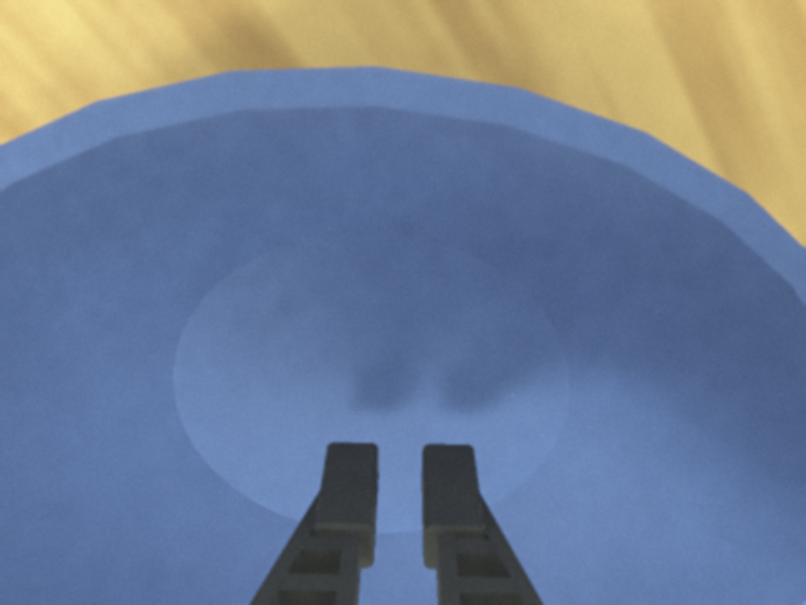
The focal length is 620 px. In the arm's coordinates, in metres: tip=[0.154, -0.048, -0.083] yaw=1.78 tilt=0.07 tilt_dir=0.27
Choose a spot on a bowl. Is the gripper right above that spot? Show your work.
Bowl: pixel (394, 325)
Where the gripper would land: (400, 408)
Error right in the image ≈ -0.001 m
Error up in the image ≈ 0.018 m
Image right, in the arm's axes = (cos(yaw), sin(yaw)) = (cos(1.78), sin(1.78)) = (-0.208, 0.978)
Image up, in the arm's axes = (-sin(yaw), cos(yaw)) = (-0.978, -0.208)
Move = error right × image right + error up × image up = -0.001 × (-0.208, 0.978) + 0.018 × (-0.978, -0.208) = (-0.017, -0.005) m
Goal = tip + move = (0.154, -0.048) + (-0.017, -0.005) = (0.137, -0.053) m
Distance to move = √((-0.017)² + (-0.005)²) = 0.018 m
Lined up (within 0.02 m)? 0.018 < 0.02, so yes
